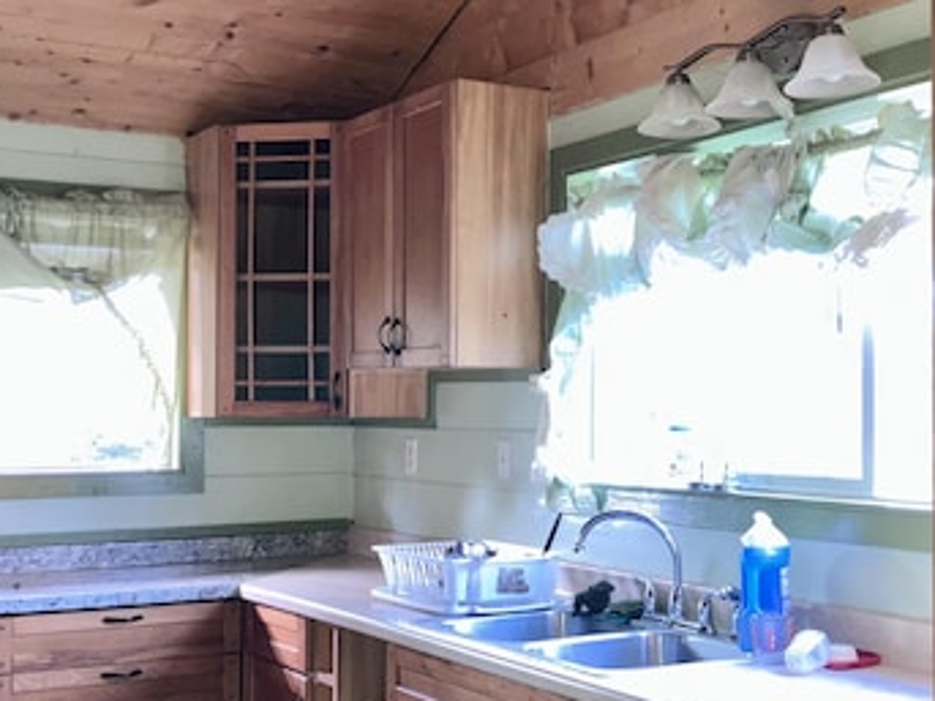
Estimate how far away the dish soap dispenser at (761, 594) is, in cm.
282.4
